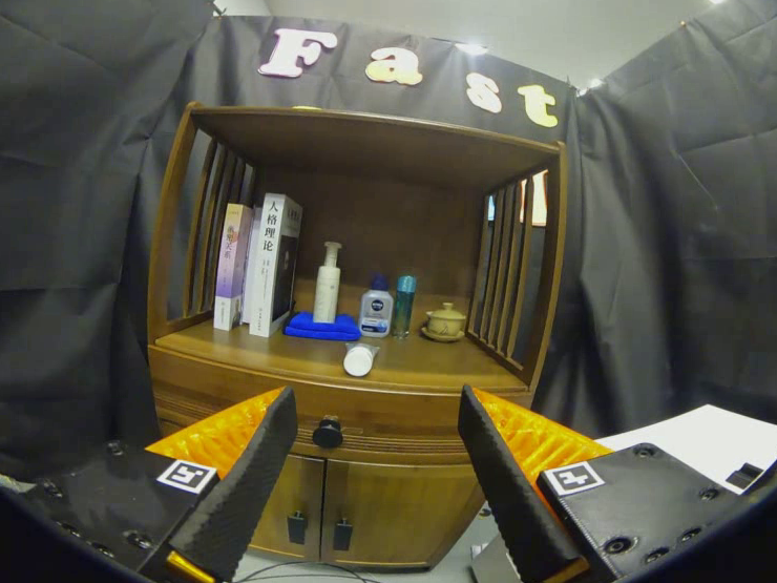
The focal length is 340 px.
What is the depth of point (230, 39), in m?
1.068
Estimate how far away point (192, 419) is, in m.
0.370
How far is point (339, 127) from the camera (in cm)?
46.2
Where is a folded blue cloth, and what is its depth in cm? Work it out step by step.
Pixel: (322, 327)
Opposite edges: (287, 324), (359, 329)
Size in the image = √((359 − 287)² + (329 − 324)²) = 72 px
Physical size ≈ 13.0 cm
Distance from the camera = focal length × physical size / size in the image = 340 × 13.0 / 72 = 61.4 cm
